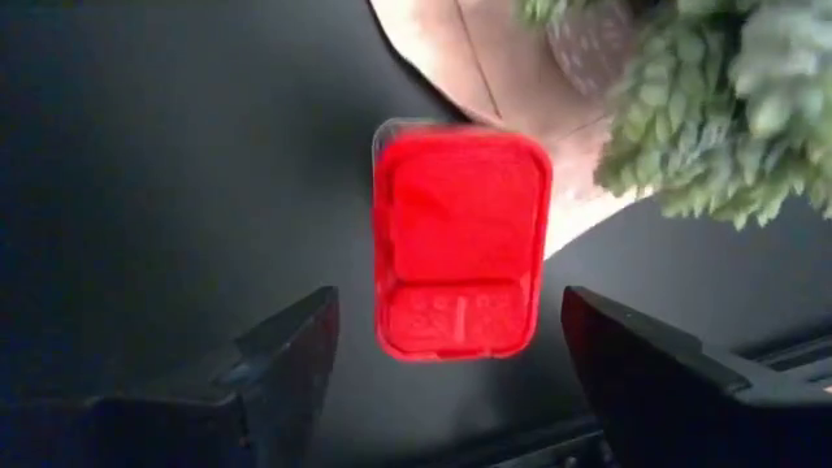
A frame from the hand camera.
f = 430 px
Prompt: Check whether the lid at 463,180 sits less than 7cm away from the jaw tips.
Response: yes

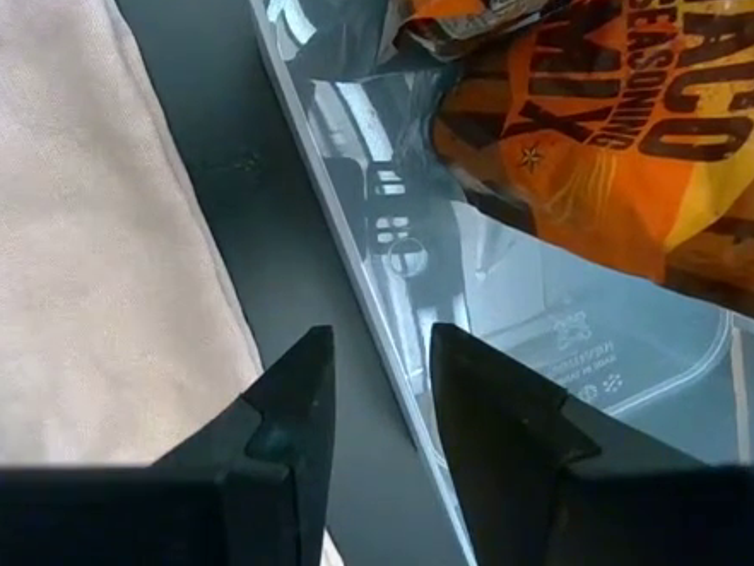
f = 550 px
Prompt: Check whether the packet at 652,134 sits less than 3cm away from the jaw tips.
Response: no

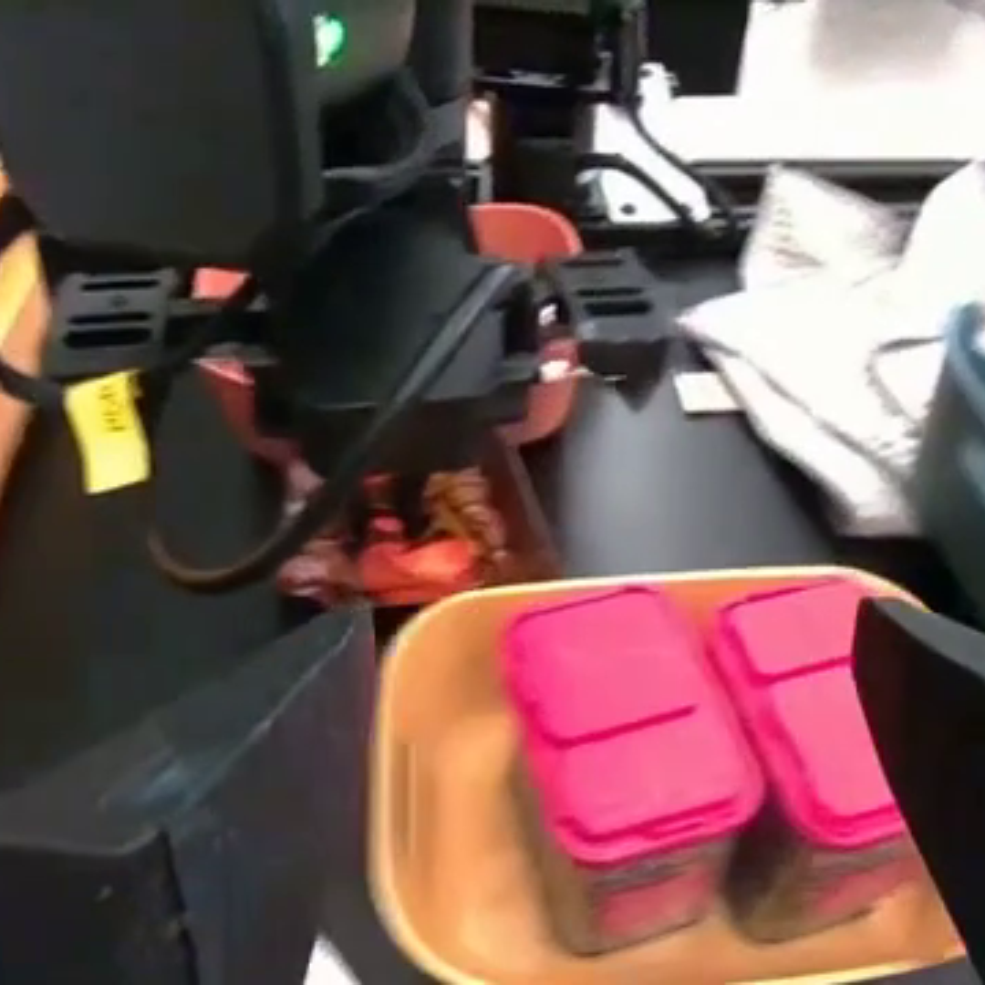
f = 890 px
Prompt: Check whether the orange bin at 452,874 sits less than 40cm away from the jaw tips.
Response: yes

